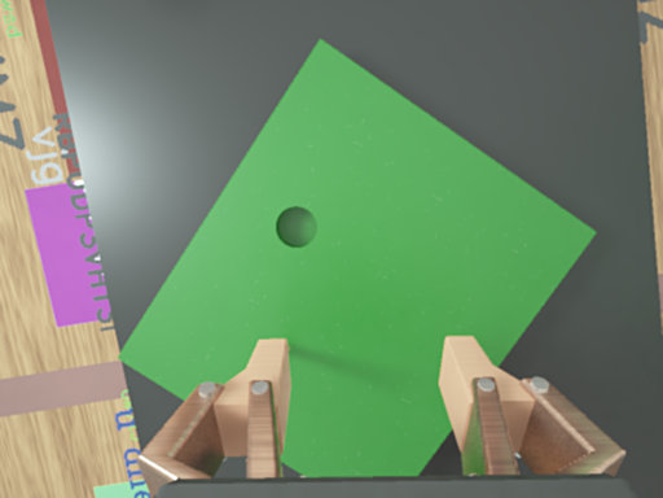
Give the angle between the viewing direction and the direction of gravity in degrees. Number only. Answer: 6
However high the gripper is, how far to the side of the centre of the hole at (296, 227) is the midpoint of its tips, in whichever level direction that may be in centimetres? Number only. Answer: 5
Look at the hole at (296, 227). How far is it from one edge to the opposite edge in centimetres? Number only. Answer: 2
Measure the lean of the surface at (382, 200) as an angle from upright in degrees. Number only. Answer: 90
